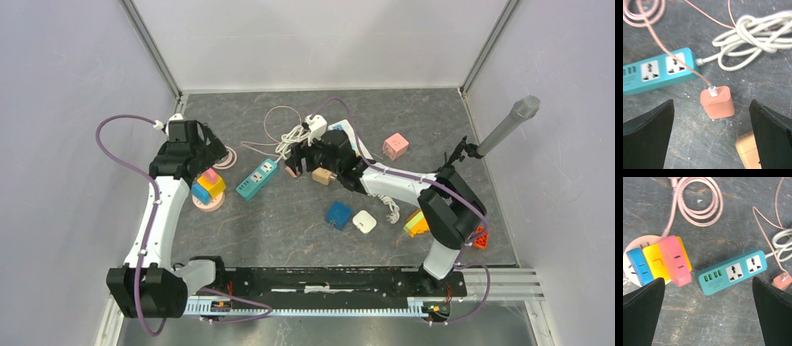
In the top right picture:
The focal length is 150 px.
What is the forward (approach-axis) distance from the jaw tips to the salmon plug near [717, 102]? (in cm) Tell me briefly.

I'd say 3.2 cm.

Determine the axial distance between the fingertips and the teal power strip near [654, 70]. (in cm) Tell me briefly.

Estimated 10.6 cm.

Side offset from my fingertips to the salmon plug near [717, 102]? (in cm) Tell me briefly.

Estimate: 0.7 cm right.

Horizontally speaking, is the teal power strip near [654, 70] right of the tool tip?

No

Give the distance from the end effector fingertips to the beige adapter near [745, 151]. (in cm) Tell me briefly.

The gap is 8.5 cm.

